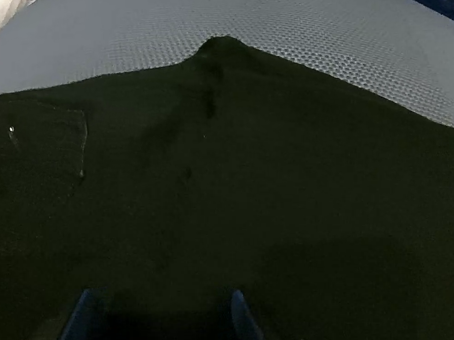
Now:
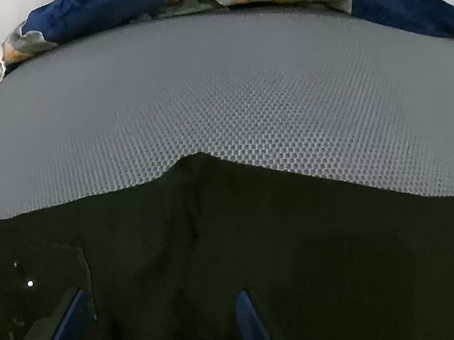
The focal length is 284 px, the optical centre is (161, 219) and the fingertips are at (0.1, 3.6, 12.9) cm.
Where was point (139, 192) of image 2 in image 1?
[157, 71]
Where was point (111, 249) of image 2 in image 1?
[116, 113]
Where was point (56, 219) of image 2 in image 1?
[64, 91]
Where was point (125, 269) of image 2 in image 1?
[128, 131]
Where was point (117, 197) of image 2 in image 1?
[133, 76]
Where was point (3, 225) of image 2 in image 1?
[8, 96]
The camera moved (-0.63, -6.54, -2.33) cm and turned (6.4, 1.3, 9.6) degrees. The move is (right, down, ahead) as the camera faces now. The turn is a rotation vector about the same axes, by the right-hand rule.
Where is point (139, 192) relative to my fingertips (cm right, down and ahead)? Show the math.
In image 1: (157, 71)
Lens distortion: too large to triangulate
Estimated depth ≈ 22.5 cm
Right of the camera = (x - centre x) * depth / focal length = (139 - 161) * 22.5 / 284 = -1.7 cm
Down from the camera = (y - centre y) * depth / focal length = (192 - 219) * 22.5 / 284 = -2.1 cm
From the fingertips = (right, down, depth) - fingertips = (-1.7, -2.1, 22.5) - (0.1, 3.6, 12.9) = (-1.8, -5.7, 9.6) cm
Between the fingers? no
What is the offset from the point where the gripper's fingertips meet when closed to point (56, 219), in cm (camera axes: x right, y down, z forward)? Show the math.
In image 1: (64, 91)
Lens distortion: too large to triangulate
Estimated depth ≈ 23.3 cm
Right of the camera ≈ -9.1 cm
Down from the camera ≈ 0.0 cm
From the fingertips = (right, down, depth) - fingertips = (-9.1, 0.0, 23.3) - (0.1, 3.6, 12.9) = (-9.2, -3.6, 10.4) cm
Between the fingers? no
